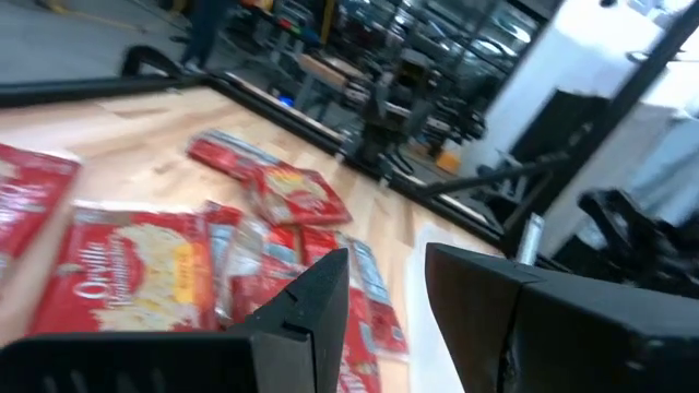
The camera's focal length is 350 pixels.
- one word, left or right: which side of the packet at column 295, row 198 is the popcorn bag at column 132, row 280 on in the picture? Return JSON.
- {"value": "left"}
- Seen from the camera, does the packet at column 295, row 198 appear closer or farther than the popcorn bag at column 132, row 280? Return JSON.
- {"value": "farther"}
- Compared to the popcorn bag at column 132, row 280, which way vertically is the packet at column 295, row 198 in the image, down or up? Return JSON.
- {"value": "up"}
